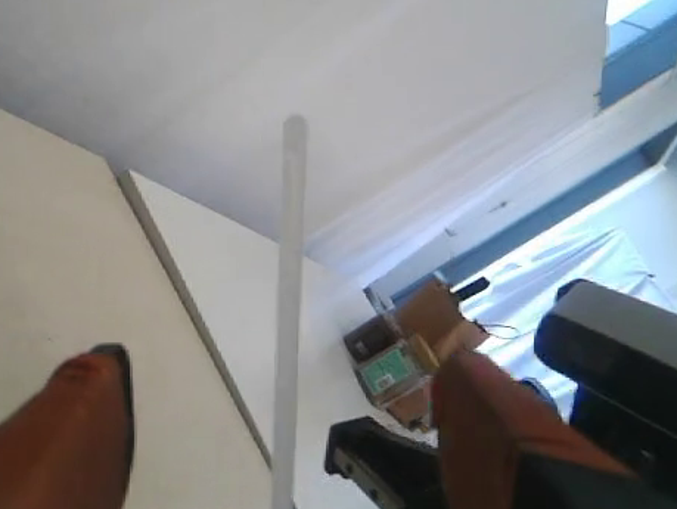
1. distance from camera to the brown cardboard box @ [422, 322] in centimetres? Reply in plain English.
In this image, the depth of the brown cardboard box @ [422, 322] is roughly 160 cm.
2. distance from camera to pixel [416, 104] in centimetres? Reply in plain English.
In this image, the depth of pixel [416, 104] is roughly 162 cm.
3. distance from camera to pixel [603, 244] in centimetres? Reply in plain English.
In this image, the depth of pixel [603, 244] is roughly 366 cm.
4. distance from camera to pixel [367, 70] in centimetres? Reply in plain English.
In this image, the depth of pixel [367, 70] is roughly 139 cm.
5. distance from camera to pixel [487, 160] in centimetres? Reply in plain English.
In this image, the depth of pixel [487, 160] is roughly 214 cm.
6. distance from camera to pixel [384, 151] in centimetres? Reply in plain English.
In this image, the depth of pixel [384, 151] is roughly 173 cm.
